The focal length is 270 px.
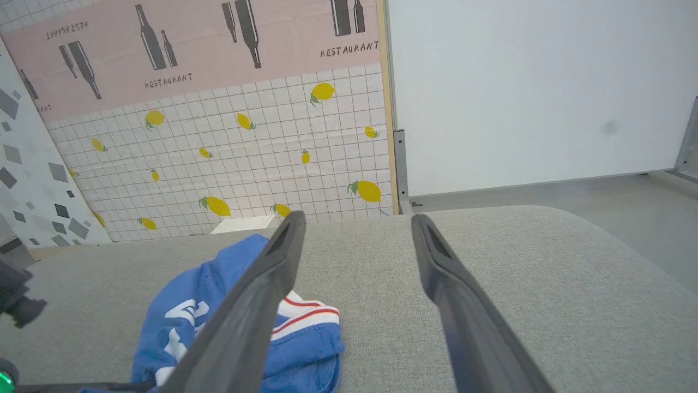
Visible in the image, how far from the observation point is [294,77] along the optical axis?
831mm

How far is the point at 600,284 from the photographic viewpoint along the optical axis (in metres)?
0.28

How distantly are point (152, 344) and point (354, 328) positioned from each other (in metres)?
0.18

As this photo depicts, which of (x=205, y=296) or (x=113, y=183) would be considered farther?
(x=113, y=183)

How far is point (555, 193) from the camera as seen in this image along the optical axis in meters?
1.14

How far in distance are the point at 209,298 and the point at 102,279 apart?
0.27 m

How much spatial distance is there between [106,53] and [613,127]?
1.84 m

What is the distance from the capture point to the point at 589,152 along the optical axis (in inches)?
41.42

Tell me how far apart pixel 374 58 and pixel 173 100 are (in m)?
0.67

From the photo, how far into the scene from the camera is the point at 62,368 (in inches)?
10.23

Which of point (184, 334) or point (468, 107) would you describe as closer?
point (184, 334)

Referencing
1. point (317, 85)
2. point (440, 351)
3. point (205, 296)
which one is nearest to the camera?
point (440, 351)

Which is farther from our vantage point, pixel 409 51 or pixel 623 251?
pixel 409 51

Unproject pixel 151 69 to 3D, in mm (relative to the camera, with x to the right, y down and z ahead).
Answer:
(-636, -404, 841)

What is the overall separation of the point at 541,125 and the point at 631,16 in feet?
1.45

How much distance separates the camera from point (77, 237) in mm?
1153

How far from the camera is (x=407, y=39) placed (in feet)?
3.04

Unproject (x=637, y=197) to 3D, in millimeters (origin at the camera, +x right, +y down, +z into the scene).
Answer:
(1222, 12, 1089)

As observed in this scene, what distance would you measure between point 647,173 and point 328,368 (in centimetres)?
158.7

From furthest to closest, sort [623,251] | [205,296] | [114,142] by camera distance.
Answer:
1. [114,142]
2. [623,251]
3. [205,296]

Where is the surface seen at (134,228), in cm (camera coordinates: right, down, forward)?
(-90.9, 14.4, 111.0)

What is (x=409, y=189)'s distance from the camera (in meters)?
1.16

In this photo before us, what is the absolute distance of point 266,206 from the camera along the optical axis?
3.365 feet
